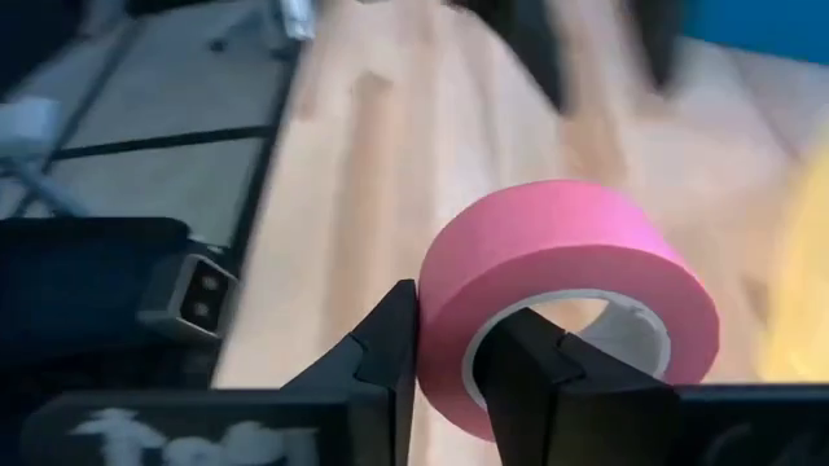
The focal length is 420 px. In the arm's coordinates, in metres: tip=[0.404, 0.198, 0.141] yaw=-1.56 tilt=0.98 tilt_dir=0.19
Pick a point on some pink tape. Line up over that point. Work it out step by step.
Pink tape: at (567, 280)
Going straight down, the gripper lands at: (453, 302)
Gap right in the image ~ 0.025 m
Gap up in the image ~ -0.009 m (as if seen from straight overhead; perspective puts the point's pixel above the landing spot)
Image right, in the arm's axes = (cos(yaw), sin(yaw)) = (cos(-1.56), sin(-1.56)) = (0.011, -1.000)
Image up, in the arm's axes = (-sin(yaw), cos(yaw)) = (1.000, 0.011)
Move = gap right * image right + gap up * image up = 0.025 * (0.011, -1.000) + (-0.009) * (1.000, 0.011) = (-0.009, -0.025) m
Goal = tip + move = (0.404, 0.198) + (-0.009, -0.025) = (0.395, 0.173) m
Length of the move = sqrt((-0.009)**2 + (-0.025)**2) = 0.027 m
Lined up to begin with (within 0.02 m)? 0.027 >= 0.02, so no
